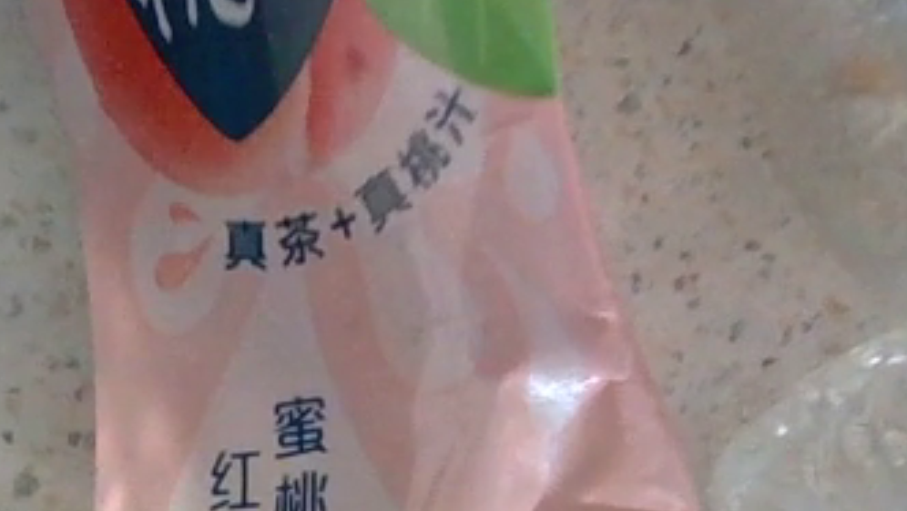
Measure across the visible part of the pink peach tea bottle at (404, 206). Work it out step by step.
Physical span ~ 5.7 cm
Endpoints: (85, 257), (579, 179)
Apparent span = sqrt((579 - 85)**2 + (257 - 179)**2) = 500 px
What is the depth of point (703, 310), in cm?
18.3
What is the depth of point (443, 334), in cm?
10.7
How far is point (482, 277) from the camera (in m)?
0.11
